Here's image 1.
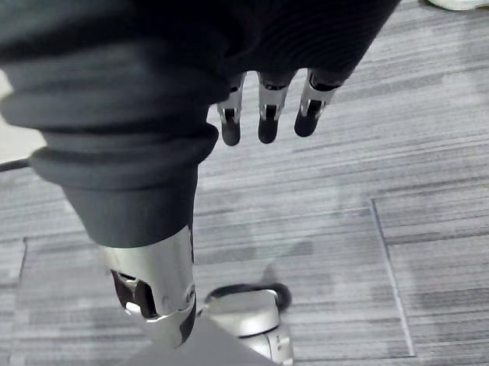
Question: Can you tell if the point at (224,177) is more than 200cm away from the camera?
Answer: no

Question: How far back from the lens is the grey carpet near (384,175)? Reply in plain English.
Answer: Measured from the camera, the grey carpet near (384,175) is 54.6cm away.

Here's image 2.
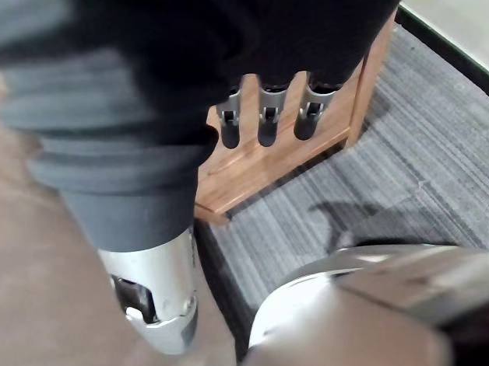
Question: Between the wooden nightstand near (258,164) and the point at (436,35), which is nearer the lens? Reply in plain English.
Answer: The point at (436,35) and the wooden nightstand near (258,164) differ in depth, and the closer of them is the wooden nightstand near (258,164).

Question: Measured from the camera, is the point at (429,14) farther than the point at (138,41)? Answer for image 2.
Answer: yes

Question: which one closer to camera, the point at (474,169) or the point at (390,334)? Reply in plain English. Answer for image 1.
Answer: Of the point at (474,169) and the point at (390,334), the camera is closer to the point at (390,334).

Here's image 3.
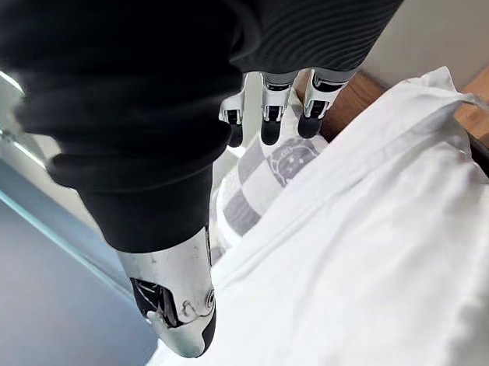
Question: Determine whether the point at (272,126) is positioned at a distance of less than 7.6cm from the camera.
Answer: no

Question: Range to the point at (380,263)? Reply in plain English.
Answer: The distance between the camera and the point at (380,263) comes out to 21.4cm.

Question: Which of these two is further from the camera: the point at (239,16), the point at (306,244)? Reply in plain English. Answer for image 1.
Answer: Of the two, the point at (239,16) and the point at (306,244), the farther is the point at (306,244).

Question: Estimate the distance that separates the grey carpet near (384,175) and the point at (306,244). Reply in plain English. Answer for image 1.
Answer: distance from the grey carpet near (384,175) to the point at (306,244) is roughly 23.5cm

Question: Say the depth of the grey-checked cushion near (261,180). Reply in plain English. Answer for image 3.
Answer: The camera is separated from the grey-checked cushion near (261,180) by 76.4cm.

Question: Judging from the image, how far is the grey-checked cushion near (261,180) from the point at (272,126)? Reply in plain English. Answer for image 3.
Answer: As the crow flies, the grey-checked cushion near (261,180) to the point at (272,126) is 58.8cm.

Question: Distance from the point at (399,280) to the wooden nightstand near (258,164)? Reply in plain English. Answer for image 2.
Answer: The point at (399,280) lies at a distance from the wooden nightstand near (258,164) of about 32.2cm.

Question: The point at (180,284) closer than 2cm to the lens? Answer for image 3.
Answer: no

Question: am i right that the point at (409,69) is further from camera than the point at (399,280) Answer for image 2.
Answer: yes

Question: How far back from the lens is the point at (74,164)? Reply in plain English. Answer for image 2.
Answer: The distance from the camera to the point at (74,164) is 5.9cm.

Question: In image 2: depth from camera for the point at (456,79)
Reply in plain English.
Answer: The scene depth at the point at (456,79) is 61.1cm.

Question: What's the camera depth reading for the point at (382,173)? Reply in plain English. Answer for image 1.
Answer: In camera coordinates, the point at (382,173) has a depth of 54.9cm.

